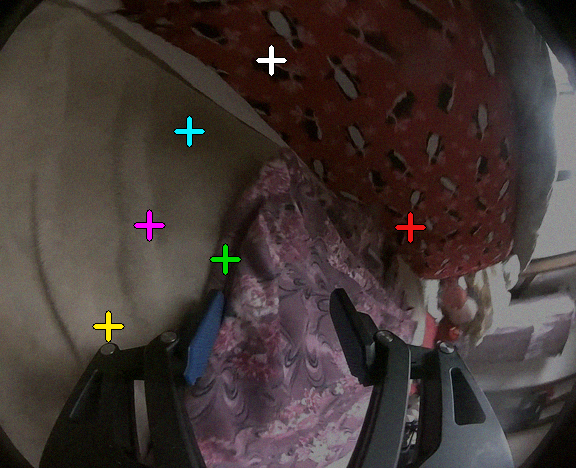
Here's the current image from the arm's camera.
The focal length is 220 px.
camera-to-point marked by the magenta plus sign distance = 0.099 m
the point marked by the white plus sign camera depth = 0.168 m
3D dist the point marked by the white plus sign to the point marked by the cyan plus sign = 0.124 m
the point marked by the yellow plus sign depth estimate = 0.079 m
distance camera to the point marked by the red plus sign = 0.384 m
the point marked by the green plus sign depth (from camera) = 0.131 m
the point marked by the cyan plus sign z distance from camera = 0.127 m
